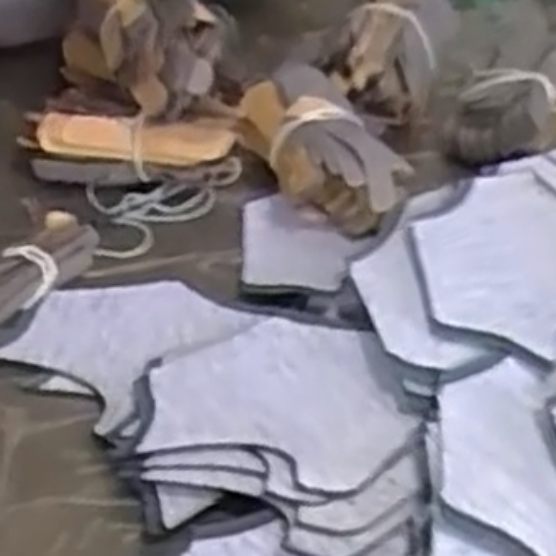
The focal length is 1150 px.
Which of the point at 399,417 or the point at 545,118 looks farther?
the point at 545,118

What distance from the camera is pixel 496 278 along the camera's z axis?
519 millimetres

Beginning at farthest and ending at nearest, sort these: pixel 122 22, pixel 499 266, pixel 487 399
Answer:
pixel 122 22, pixel 499 266, pixel 487 399

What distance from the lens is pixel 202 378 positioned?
50.2 cm

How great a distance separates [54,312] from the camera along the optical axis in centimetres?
54.0

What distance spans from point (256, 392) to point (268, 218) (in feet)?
0.457

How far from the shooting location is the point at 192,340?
0.525 meters

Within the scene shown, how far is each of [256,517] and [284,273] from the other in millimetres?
148

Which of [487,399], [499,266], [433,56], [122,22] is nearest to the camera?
[487,399]

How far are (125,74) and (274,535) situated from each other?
252 millimetres

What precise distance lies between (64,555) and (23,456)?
0.165ft

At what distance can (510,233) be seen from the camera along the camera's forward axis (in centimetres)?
54.7

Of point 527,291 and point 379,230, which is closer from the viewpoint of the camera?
point 527,291

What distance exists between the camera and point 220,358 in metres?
0.513

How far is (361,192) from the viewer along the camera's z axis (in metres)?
0.567

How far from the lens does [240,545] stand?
44.4 cm

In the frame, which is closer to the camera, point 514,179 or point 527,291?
point 527,291

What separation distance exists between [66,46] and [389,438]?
0.317m

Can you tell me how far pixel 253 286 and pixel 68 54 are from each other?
198mm

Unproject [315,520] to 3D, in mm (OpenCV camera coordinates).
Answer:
(13, 88, 437)

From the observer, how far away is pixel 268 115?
0.644 metres

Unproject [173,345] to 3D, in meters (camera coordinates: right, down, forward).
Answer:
(-0.047, 0.030, 0.522)

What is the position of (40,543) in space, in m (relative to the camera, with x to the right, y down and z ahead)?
(-0.091, 0.101, 0.451)
